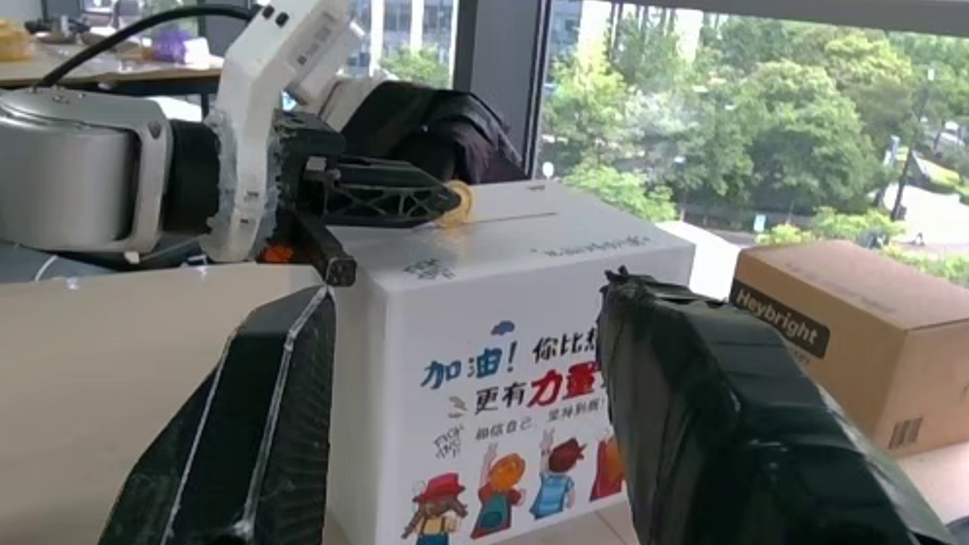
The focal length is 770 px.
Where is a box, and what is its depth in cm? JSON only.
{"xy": [471, 436], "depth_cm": 32.8}
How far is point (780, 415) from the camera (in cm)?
6.4
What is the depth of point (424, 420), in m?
0.312
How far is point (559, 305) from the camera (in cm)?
32.2
